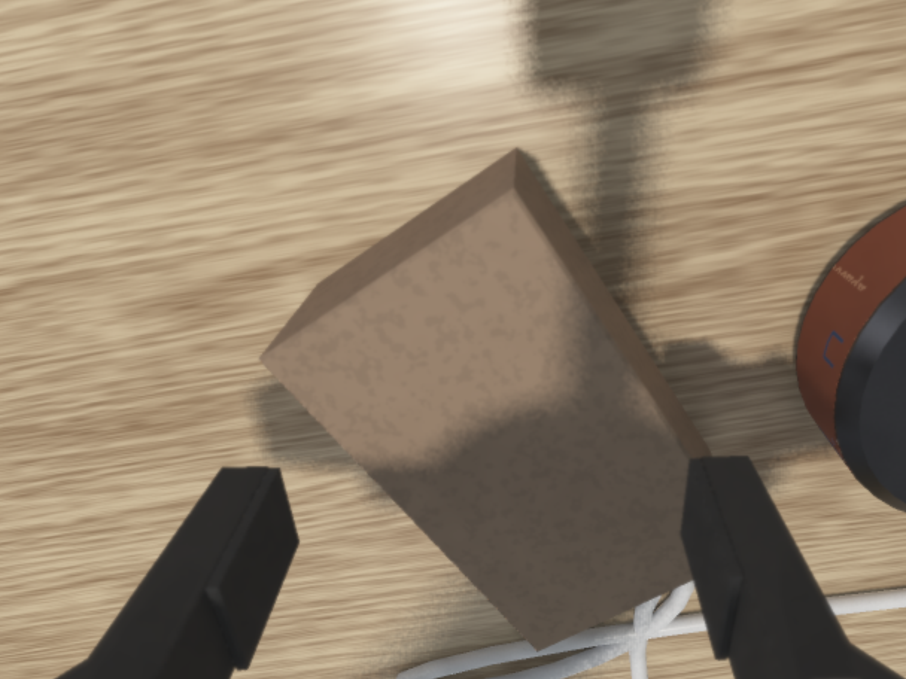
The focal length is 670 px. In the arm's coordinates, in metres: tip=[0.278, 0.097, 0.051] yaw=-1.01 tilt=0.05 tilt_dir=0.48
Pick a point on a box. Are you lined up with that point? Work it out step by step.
Box: at (502, 405)
Where the gripper would land: (491, 448)
Offset right in the picture ≈ 0.003 m
Offset up in the picture ≈ 0.010 m
Picture right, in the arm's axes = (cos(yaw), sin(yaw)) = (cos(-1.01), sin(-1.01)) = (0.532, -0.847)
Picture up, in the arm's axes = (-sin(yaw), cos(yaw)) = (0.847, 0.532)
Move = offset right × picture right + offset up × picture up = 0.003 × (0.532, -0.847) + 0.010 × (0.847, 0.532) = (0.010, 0.003) m
Target = tip + move = (0.278, 0.097) + (0.010, 0.003) = (0.288, 0.100) m
Distance to move = √(0.010² + 0.003²) = 0.010 m
Lined up (within 0.02 m)? 0.010 < 0.02, so yes
